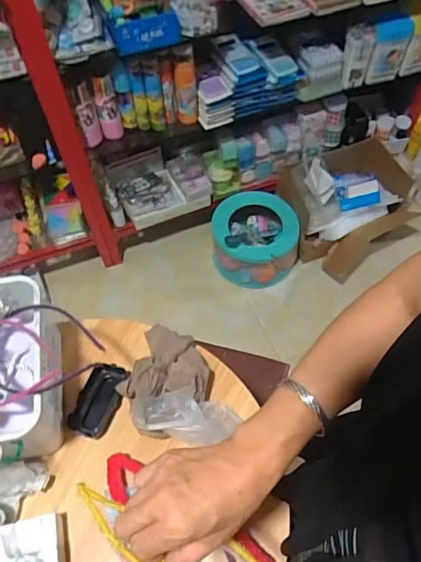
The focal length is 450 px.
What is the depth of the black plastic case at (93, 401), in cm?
66.8
